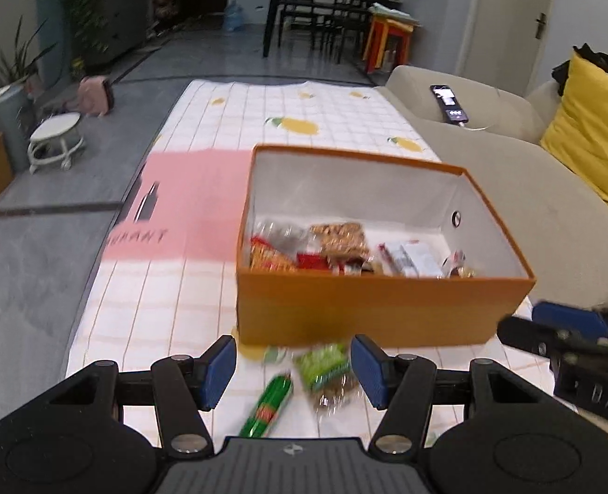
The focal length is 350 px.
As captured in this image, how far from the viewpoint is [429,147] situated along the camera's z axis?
2.481 ft

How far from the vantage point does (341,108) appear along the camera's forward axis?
87.0 cm

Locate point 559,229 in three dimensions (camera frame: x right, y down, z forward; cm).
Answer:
(53.4, -4.2, 58.6)

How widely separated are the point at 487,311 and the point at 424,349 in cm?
8.4

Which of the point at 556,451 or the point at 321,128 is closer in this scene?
the point at 556,451

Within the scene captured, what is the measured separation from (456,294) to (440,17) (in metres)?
2.632

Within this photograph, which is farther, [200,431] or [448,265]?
[448,265]

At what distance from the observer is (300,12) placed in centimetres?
318.3

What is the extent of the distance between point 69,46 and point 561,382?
3.301m

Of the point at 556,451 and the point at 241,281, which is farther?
the point at 241,281

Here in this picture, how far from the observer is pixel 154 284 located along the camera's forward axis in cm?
38.5

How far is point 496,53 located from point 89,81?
9.418 feet

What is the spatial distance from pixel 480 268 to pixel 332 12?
12.550ft

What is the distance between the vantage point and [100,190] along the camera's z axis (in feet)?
3.815

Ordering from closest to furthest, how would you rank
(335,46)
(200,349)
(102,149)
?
(200,349)
(102,149)
(335,46)

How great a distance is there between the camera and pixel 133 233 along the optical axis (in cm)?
44.1

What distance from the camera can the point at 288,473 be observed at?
5.1 cm

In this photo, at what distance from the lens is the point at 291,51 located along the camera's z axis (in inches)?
127.10

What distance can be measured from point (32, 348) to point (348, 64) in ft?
10.888

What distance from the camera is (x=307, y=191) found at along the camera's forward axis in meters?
0.469

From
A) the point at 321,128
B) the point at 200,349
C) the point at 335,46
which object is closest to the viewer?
the point at 200,349

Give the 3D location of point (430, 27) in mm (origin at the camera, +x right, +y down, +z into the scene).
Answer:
(993, -1707, 2190)

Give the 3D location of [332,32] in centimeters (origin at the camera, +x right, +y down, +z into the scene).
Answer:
(32.1, -232.3, 325.2)
